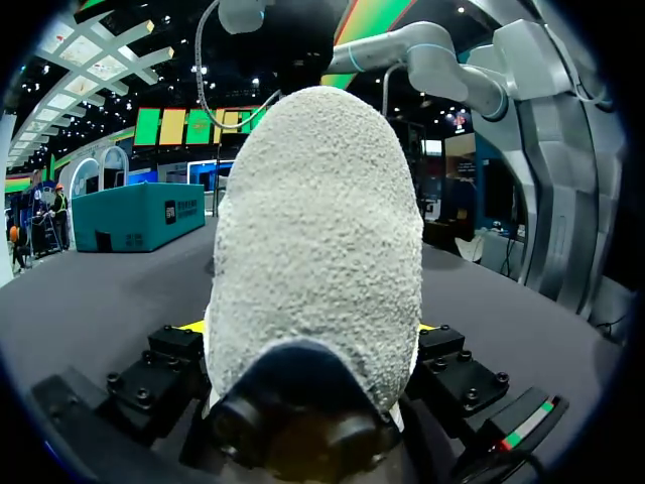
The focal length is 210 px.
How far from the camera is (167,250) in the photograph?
0.35 metres

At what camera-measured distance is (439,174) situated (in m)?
3.74

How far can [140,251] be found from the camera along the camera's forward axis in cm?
32.8

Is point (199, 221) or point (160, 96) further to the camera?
point (160, 96)

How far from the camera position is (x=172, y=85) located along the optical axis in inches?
133.85

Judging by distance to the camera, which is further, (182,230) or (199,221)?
(199,221)

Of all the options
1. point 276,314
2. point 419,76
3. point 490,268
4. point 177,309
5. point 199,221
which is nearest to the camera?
point 276,314

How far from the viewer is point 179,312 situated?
16.3 centimetres

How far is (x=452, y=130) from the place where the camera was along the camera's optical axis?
10.770ft

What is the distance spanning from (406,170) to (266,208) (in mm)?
48

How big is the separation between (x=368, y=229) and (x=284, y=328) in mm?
33

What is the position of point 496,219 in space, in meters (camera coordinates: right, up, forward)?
(1.076, 0.132, 0.927)

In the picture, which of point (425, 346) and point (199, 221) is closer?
point (425, 346)

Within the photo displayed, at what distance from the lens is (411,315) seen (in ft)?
0.18

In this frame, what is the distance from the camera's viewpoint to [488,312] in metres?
0.16

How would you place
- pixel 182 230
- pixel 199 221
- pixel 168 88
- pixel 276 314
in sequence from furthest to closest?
pixel 168 88, pixel 199 221, pixel 182 230, pixel 276 314

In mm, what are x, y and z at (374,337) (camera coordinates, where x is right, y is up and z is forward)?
(15, -25, 49)

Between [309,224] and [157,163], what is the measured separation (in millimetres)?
5999

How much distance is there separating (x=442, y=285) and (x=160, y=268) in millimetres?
401

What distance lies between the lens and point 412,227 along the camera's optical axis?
0.200 feet

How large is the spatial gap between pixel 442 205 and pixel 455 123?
179.0 cm

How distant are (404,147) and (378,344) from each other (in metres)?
2.83

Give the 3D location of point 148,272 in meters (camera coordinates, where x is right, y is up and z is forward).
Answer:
(-0.247, -0.046, 0.243)
